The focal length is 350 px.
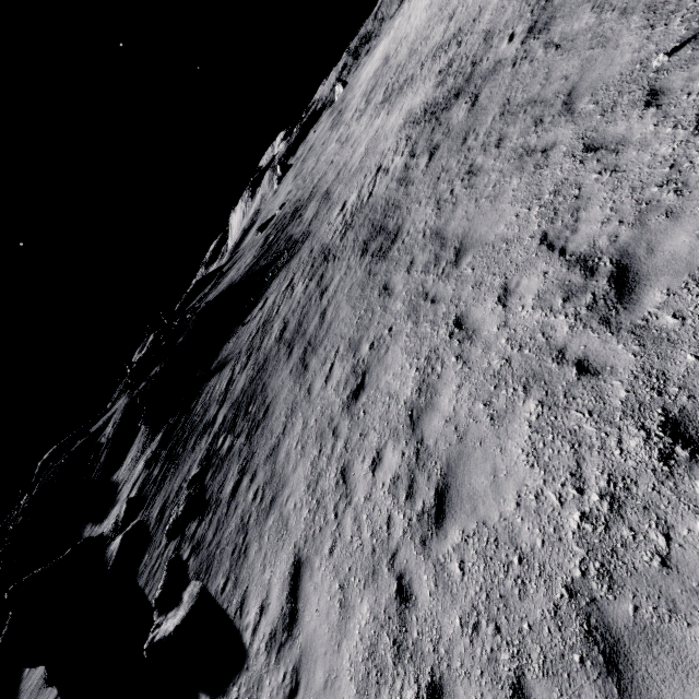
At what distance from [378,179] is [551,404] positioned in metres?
16.3

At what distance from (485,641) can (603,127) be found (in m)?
8.78

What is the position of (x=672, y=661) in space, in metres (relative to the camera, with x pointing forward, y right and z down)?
(2.91, 2.69, 2.60)

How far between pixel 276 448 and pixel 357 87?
276 feet

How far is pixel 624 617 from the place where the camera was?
326 cm

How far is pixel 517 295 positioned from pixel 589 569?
4.29 m

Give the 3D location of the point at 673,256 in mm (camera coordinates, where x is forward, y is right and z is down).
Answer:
(4531, 4198, -1211)

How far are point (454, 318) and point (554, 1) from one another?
12.2 meters

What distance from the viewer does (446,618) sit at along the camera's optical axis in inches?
177

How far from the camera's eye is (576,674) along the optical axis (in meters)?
3.32

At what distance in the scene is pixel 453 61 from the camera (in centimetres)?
1766

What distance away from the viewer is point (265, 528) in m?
9.21

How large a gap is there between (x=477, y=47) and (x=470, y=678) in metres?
21.2

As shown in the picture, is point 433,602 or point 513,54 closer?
point 433,602

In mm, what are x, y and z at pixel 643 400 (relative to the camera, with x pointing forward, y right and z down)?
(3994, 3364, 580)

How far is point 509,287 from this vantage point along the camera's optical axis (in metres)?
6.61

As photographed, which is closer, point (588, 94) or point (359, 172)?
point (588, 94)

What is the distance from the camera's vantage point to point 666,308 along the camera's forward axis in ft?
14.0

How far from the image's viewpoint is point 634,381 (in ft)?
13.7

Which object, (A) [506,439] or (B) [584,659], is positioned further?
(A) [506,439]

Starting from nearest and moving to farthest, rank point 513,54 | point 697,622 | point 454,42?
point 697,622
point 513,54
point 454,42

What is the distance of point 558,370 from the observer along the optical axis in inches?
196

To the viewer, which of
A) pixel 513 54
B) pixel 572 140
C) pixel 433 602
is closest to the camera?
pixel 433 602
